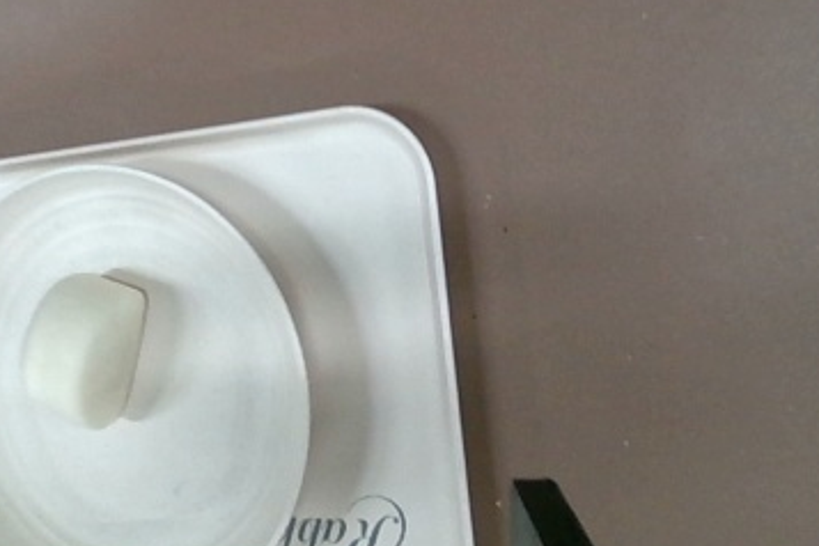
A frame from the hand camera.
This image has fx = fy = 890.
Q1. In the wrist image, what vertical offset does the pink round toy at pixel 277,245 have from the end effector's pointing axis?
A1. Not found

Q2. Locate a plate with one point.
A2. 191,519

